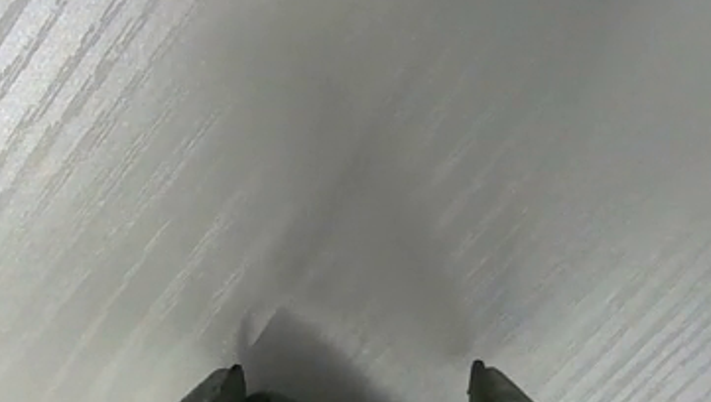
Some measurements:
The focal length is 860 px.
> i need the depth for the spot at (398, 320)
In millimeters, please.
roughly 151 millimetres
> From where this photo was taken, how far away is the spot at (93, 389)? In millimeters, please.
roughly 153 millimetres
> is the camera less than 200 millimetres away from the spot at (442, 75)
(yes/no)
yes
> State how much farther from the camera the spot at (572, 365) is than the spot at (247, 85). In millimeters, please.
roughly 21 millimetres
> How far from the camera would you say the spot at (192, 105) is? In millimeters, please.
roughly 135 millimetres
